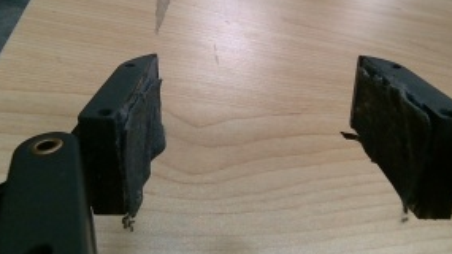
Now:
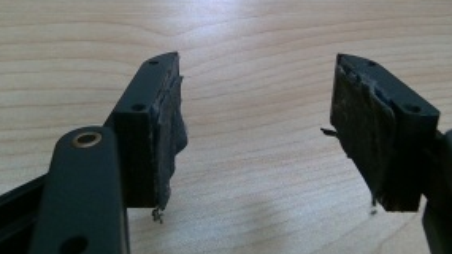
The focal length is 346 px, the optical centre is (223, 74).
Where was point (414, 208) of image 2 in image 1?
on the gripper
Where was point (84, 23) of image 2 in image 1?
hidden
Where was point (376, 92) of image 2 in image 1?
on the gripper
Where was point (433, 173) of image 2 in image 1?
on the gripper
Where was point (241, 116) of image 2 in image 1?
[264, 242]
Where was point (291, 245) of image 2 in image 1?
out of view
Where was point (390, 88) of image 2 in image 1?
on the gripper
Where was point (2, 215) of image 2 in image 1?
on the gripper
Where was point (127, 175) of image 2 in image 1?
on the gripper
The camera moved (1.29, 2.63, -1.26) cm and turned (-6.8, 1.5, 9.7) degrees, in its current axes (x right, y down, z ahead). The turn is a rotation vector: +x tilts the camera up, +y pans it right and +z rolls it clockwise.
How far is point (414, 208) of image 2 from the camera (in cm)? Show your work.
Match in image 1: it moves with the camera, so can't triangulate
Depth: about 7.9 cm
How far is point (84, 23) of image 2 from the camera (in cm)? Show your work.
Match in image 1: hidden, so can't triangulate
Depth: about 17.1 cm
